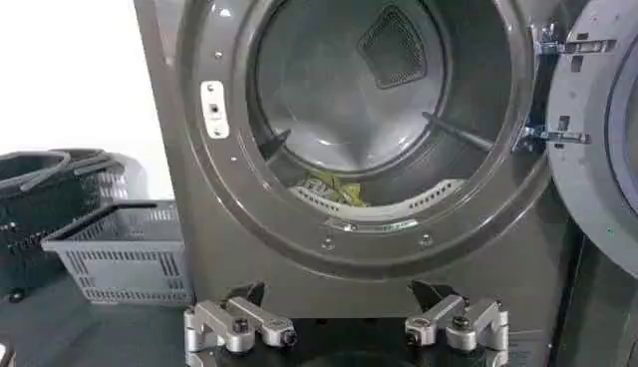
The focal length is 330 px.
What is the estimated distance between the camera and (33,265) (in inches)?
3.13

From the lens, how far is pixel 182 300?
0.07 meters

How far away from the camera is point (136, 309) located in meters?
0.07

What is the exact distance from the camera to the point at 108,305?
7.2 cm

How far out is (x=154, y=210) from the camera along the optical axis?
87mm

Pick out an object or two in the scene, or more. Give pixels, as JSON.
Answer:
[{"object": "clothes", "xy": [332, 187]}]

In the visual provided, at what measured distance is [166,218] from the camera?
0.287ft
